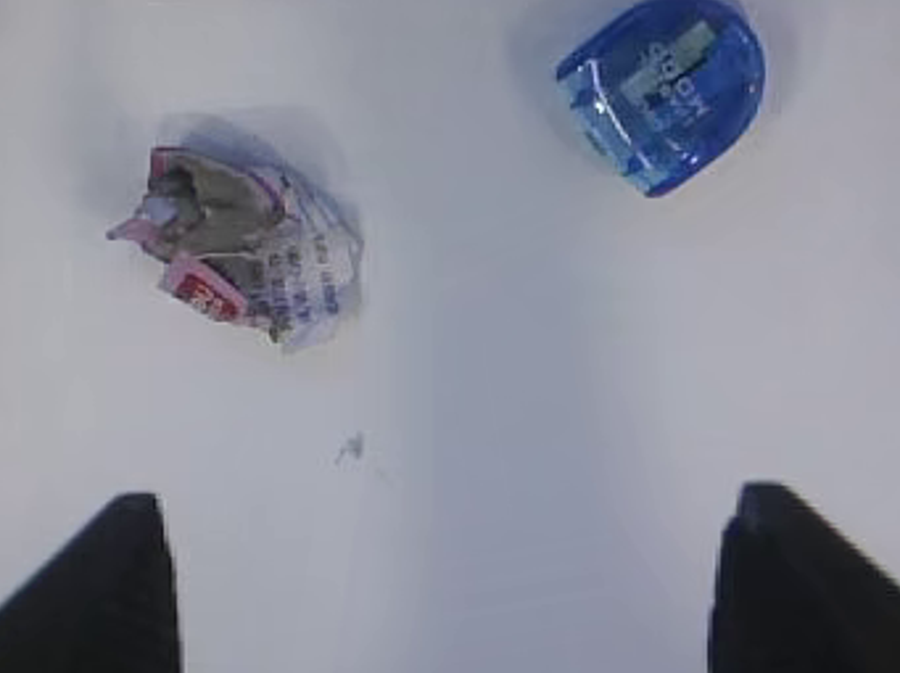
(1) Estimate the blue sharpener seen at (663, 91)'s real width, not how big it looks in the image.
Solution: Around 3.9 centimeters across.
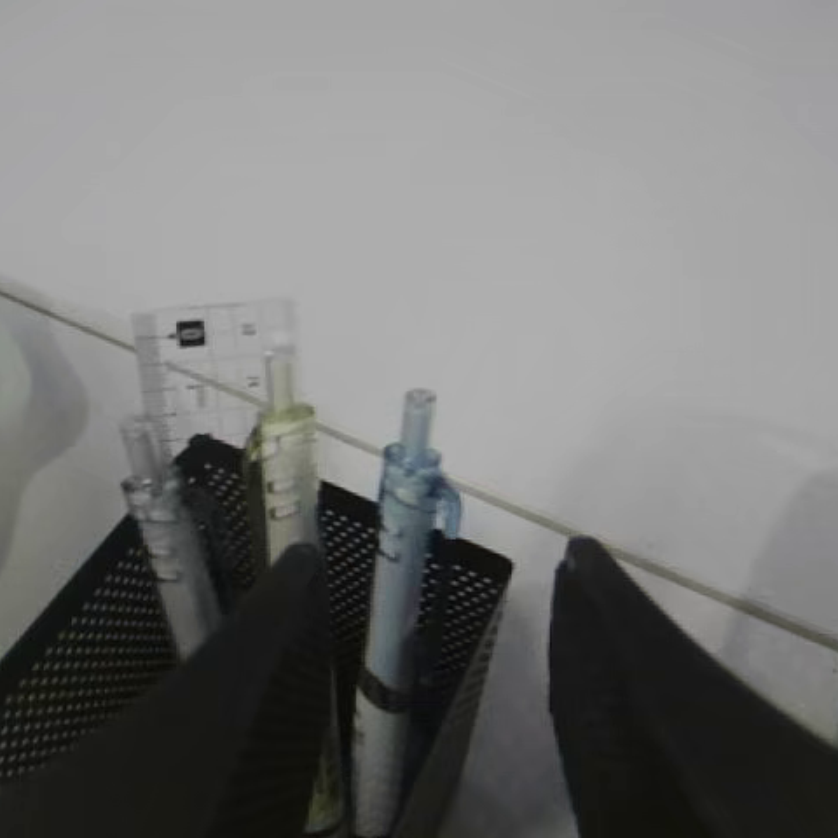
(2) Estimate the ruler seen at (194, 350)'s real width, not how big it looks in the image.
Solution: Around 2.2 centimeters across.
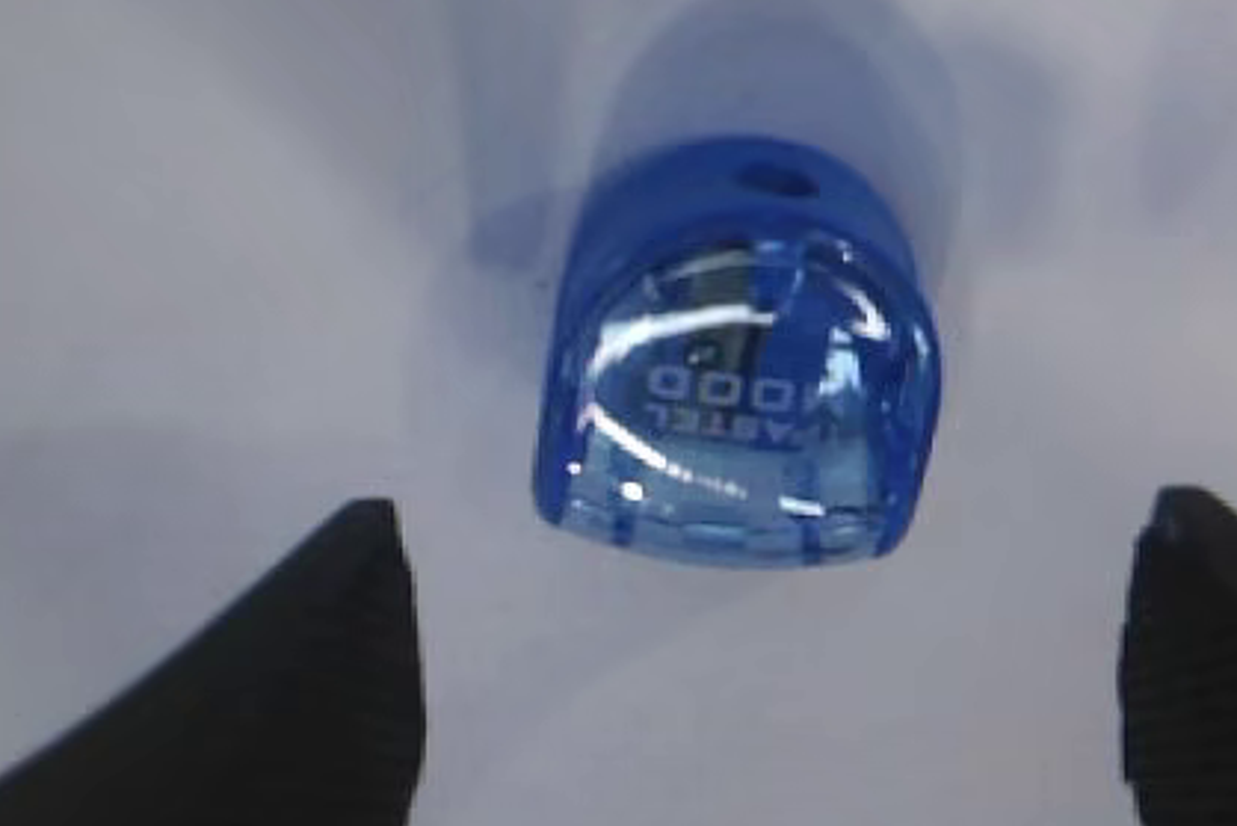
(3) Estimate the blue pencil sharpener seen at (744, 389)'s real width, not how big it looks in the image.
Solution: Around 3.6 centimeters across.
